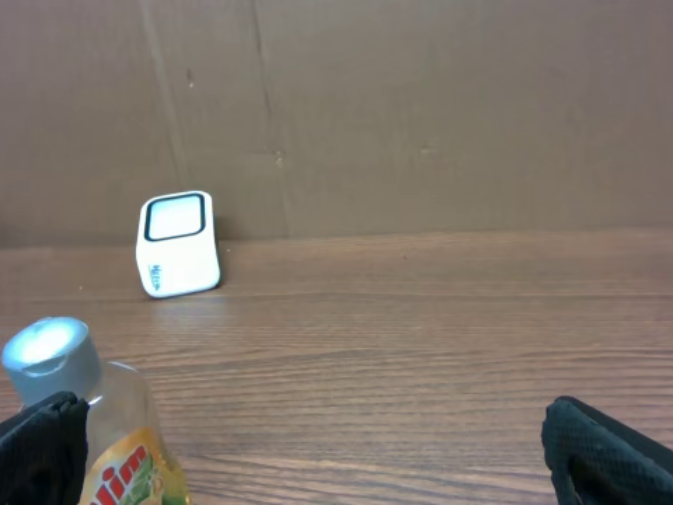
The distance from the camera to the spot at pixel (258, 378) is 38.7 centimetres.
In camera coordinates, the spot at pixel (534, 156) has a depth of 55.5 centimetres.
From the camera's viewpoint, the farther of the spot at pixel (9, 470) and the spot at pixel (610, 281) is the spot at pixel (610, 281).
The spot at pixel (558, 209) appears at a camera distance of 57.9 centimetres.
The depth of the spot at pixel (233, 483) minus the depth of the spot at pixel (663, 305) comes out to -13.2 centimetres.
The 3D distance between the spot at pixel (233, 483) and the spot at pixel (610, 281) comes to 41.2 centimetres.
